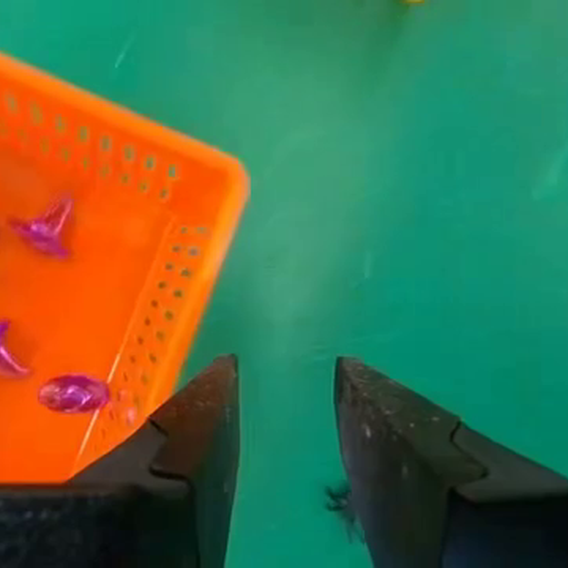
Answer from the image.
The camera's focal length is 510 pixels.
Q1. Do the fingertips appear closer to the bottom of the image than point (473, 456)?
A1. No.

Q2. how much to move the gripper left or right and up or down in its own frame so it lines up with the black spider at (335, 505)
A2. The gripper should go 2.9 centimetres to the right and 10.6 centimetres down.

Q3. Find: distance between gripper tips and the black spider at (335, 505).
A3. It measures 13.3 centimetres.

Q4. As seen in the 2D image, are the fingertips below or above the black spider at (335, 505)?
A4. In the 2D image, the fingertips are above the black spider at (335, 505).

